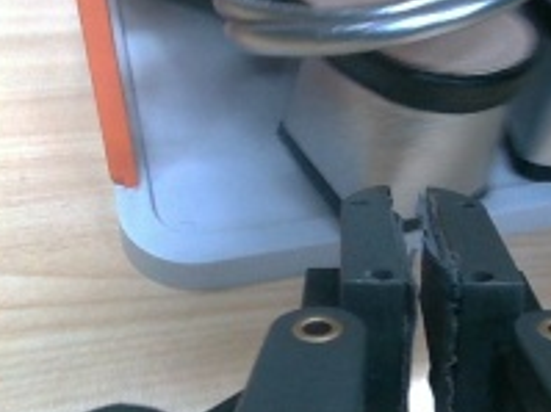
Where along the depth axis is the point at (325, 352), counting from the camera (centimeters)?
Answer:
Approx. 7.0 centimeters.
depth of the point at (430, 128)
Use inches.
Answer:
Approx. 5.6 inches.
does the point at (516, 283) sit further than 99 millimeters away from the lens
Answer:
No.
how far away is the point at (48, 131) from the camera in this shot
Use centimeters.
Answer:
Approx. 20.3 centimeters.
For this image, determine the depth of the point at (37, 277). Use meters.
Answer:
Approx. 0.167 meters.
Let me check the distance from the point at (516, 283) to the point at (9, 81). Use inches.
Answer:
Approx. 7.5 inches.
